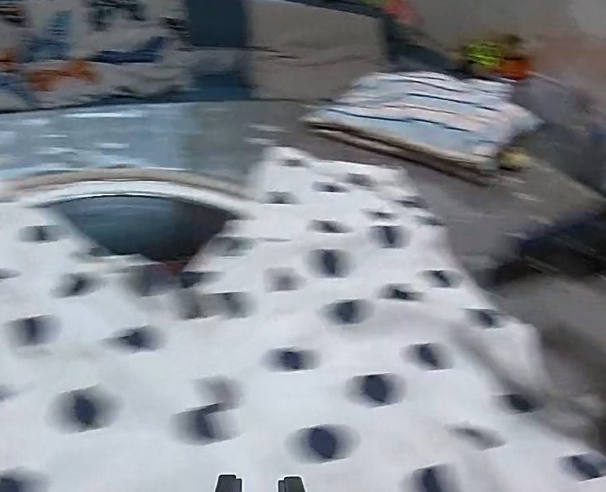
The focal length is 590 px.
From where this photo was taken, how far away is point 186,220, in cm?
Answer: It's roughly 41.6 centimeters from the lens.
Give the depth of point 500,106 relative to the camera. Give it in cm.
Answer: Roughly 67.0 centimeters.
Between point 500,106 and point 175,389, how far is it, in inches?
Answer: Close to 22.0 inches.
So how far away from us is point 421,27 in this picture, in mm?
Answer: Roughly 2610 millimeters from the viewpoint.
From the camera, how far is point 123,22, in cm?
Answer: Around 185.1 centimeters.
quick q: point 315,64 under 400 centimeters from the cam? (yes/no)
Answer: yes
